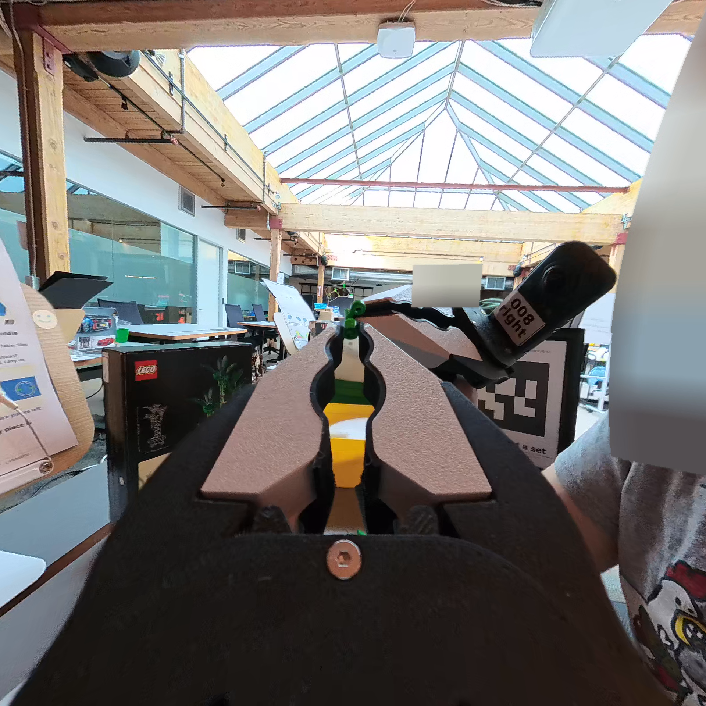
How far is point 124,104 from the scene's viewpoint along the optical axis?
3512mm

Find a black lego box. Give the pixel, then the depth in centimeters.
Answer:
(171, 386), 40.2 centimeters

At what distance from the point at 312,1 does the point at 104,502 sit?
2841 millimetres

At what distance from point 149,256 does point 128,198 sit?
0.885m

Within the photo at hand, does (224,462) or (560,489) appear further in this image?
(560,489)

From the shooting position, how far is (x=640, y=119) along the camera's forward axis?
4507 mm

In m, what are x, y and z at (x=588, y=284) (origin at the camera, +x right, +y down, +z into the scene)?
(0.157, -0.045, 0.198)

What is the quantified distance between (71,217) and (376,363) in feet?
17.615

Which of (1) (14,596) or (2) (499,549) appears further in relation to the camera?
(1) (14,596)

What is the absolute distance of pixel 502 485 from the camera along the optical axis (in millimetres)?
65

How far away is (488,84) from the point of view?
4653 millimetres

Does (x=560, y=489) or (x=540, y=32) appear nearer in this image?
(x=560, y=489)

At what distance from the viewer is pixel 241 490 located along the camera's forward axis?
6.5cm

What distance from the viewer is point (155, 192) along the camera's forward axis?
4900 millimetres

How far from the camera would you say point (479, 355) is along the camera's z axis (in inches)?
8.18

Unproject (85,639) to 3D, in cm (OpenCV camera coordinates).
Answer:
(-4.1, 4.3, 4.5)

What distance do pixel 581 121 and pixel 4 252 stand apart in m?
7.025

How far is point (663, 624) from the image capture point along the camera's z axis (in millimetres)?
273
